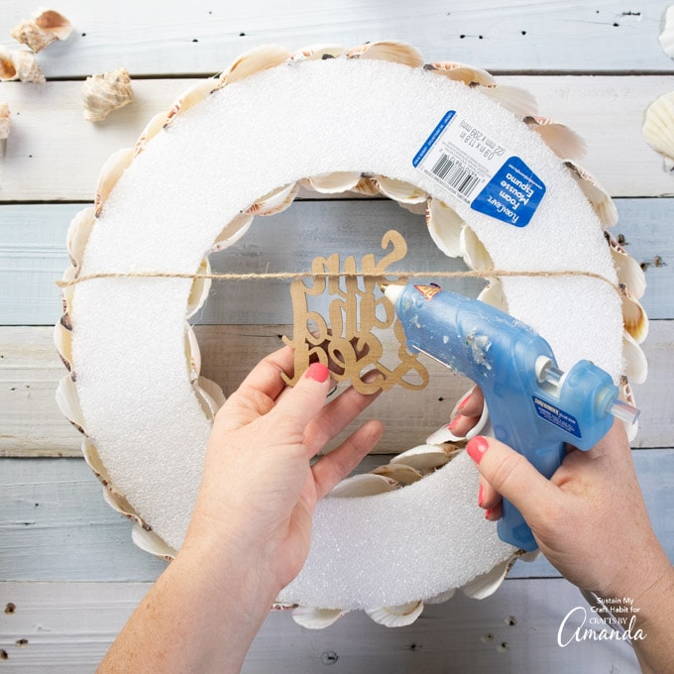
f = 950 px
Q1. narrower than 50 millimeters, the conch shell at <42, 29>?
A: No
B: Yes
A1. B

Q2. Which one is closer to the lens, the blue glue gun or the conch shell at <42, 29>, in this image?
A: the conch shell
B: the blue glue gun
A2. B

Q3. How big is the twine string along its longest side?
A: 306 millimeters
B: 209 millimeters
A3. A

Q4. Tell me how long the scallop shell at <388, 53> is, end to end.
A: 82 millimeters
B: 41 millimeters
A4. B

